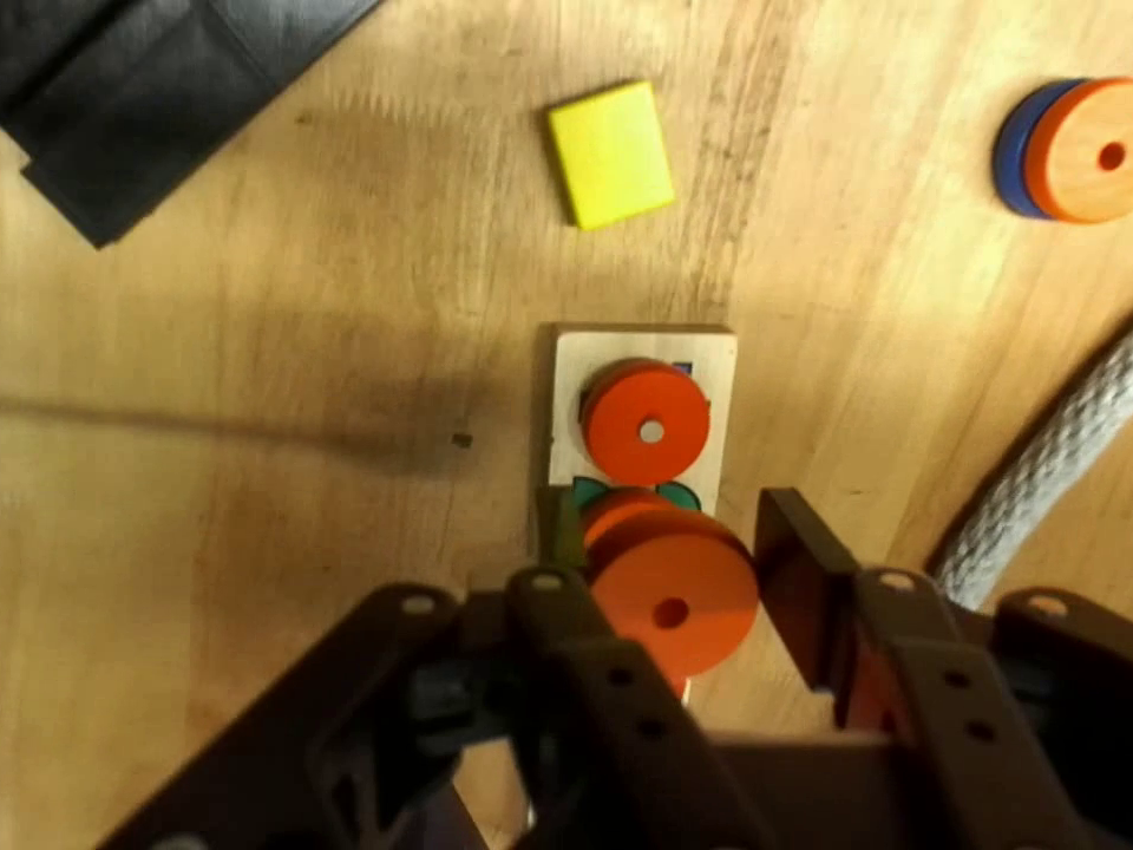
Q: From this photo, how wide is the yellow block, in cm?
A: 2.9 cm
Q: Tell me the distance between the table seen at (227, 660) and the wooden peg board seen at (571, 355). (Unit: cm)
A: 15.8 cm
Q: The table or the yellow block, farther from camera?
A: The table
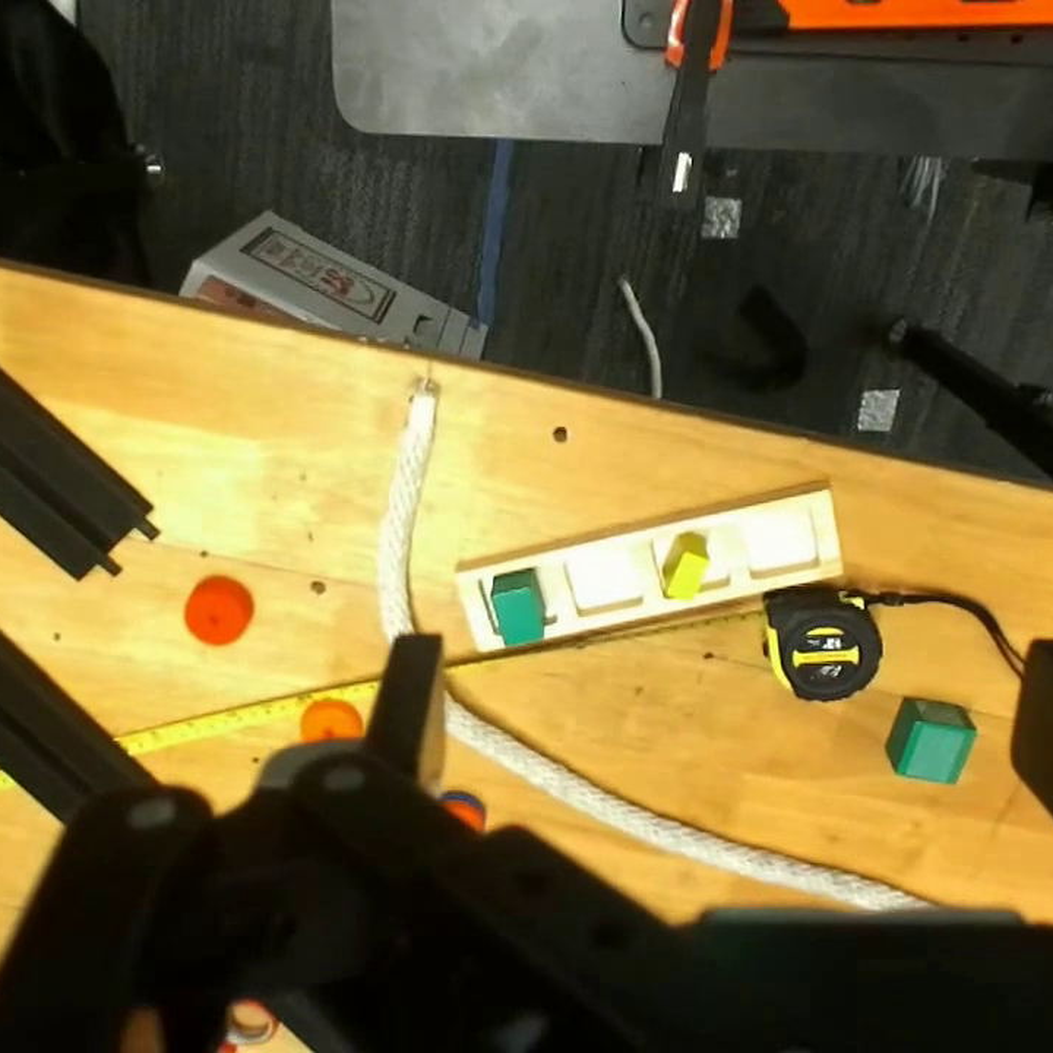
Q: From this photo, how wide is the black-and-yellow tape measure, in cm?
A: 6.2 cm
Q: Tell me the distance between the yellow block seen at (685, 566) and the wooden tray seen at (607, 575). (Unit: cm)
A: 4.6 cm
